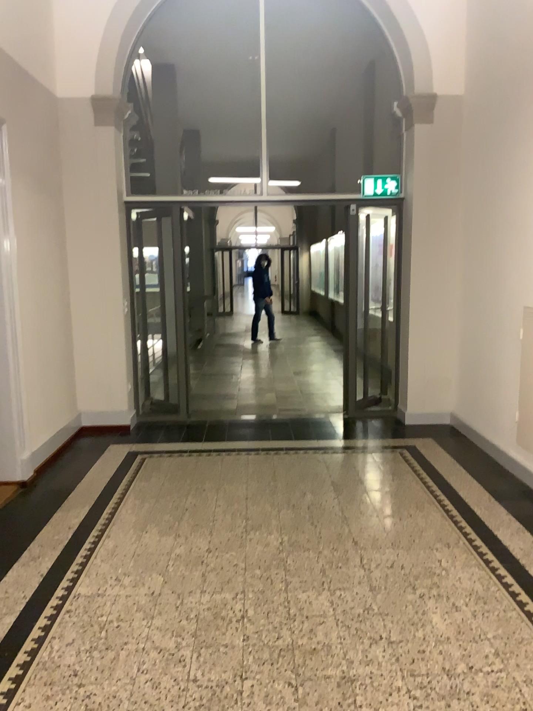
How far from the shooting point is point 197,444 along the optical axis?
194 inches

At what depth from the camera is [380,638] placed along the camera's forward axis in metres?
2.42

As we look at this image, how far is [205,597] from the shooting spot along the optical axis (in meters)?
2.72

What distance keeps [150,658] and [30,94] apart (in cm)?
398

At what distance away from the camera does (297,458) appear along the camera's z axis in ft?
15.3

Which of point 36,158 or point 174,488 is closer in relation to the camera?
point 174,488

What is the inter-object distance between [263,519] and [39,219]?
2.90 metres

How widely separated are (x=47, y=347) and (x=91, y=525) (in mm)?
1772

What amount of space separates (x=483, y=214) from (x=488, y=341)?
105cm

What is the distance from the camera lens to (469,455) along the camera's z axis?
465cm

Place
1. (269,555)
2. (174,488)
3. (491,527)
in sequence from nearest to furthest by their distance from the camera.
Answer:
(269,555) < (491,527) < (174,488)

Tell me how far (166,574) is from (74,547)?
63 cm

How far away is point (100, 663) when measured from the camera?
2285 mm

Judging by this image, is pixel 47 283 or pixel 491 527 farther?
pixel 47 283

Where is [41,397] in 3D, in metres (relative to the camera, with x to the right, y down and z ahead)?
(-1.71, 0.38, 4.52)

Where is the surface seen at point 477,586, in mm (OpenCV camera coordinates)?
(1008, 1132, 2809)

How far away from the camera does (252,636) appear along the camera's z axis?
2.44m

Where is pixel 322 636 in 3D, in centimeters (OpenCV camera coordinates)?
(23, 119, 244)

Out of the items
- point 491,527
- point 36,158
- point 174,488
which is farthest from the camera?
point 36,158

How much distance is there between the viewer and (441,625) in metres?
2.50

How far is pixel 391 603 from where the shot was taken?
2670mm

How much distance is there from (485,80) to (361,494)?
11.2 ft
